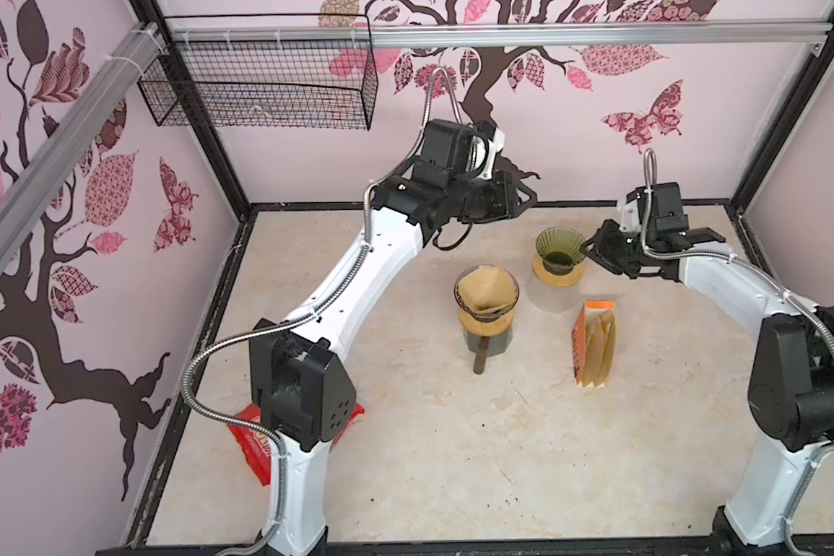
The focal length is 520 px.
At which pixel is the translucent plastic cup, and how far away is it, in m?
(546, 298), 1.036 m
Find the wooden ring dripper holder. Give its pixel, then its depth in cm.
(487, 329), 90.4 cm
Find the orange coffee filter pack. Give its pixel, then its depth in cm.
(595, 332), 91.7 cm
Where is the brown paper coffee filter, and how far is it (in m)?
(484, 286), 0.905 m
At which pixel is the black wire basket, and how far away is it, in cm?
(299, 84), 81.4 cm
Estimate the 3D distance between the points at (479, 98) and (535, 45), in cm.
15.6
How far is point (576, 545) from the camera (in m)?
0.792
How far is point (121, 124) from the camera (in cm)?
84.2
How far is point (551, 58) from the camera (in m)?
1.010
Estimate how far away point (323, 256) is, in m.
1.140
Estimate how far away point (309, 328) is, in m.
0.513
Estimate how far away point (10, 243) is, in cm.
60.0
